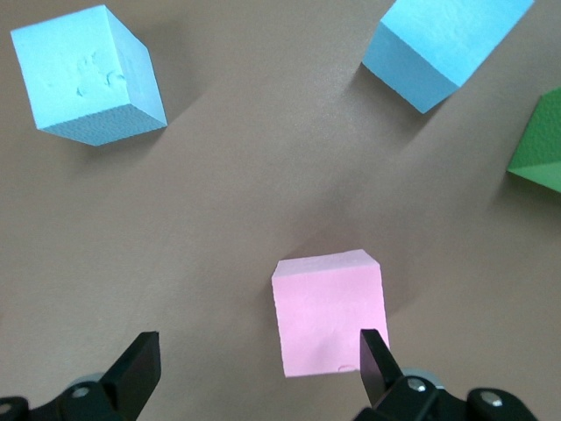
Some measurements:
Question: distance from camera to the pink block at (x=329, y=310)? Report lengths in cm.
Answer: about 19.5 cm

Question: Give an estimate of the distance between the pink block at (x=329, y=310) and pixel (x=81, y=300). Report lengths in cm.
Answer: about 19.6 cm

Question: What's the range from the camera to pixel (x=81, y=300)? Report lengths in cm.
Answer: about 26.3 cm

Question: Find out if pixel (x=451, y=269) is farther than 20 cm from the camera
Write 1 for yes and 0 for no.
Answer: 1

Question: distance from pixel (x=451, y=269) to pixel (x=500, y=45)? Report lengths in cm.
Answer: about 16.6 cm

Question: Give me the depth of pixel (x=500, y=45). Report lengths in cm.
Answer: about 24.2 cm

Question: Where along the depth axis is pixel (x=71, y=18), counting from the camera? Report lengths in cm.
Answer: about 19.6 cm

